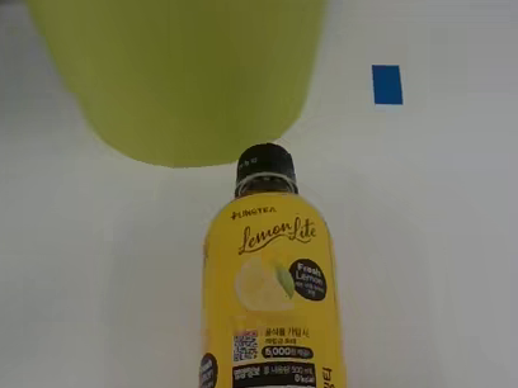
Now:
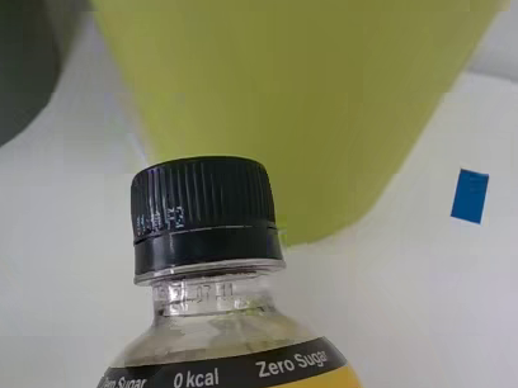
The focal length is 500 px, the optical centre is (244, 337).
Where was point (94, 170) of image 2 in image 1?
[24, 148]
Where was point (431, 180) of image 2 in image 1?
[347, 81]
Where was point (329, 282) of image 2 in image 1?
hidden
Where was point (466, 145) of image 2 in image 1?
[370, 46]
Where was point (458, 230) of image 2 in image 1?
[386, 113]
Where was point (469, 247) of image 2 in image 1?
[401, 125]
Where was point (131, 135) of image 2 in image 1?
[53, 110]
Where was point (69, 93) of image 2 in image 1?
out of view
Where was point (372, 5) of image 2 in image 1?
out of view
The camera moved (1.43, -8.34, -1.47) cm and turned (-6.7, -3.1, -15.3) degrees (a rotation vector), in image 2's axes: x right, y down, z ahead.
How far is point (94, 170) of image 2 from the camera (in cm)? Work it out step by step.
Same point in image 1: (24, 148)
Lens distortion: small
Corrected for the turn = (24, 148) rotated by (6.7, 3.1, 15.3) degrees = (111, 32)
Shift in y = 32 − 170 = -138 px
Pixels from centre = 32 − 337 = -305 px
Depth = (focal length × move down − pixels from centre × move ahead) ÷ shift = (500 × (-8.34) − (-305) × (-1.47)) ÷ (-138) = (-4170 − 448.35) ÷ (-138) = -4618.35 ÷ (-138) = 33.5 cm
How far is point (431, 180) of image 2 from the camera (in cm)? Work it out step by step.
Same point in image 1: (347, 81)
Lens distortion: small
Corrected for the turn = (347, 81) rotated by (6.7, 3.1, 15.3) degrees = (461, 42)
Shift in y = 42 − 180 = -138 px
Pixels from centre = 42 − 337 = -295 px
Depth = (focal length × move down − pixels from centre × move ahead) ÷ shift = (500 × (-8.34) − (-295) × (-1.47)) ÷ (-138) = (-4170 − 433.65) ÷ (-138) = -4603.65 ÷ (-138) = 33.4 cm
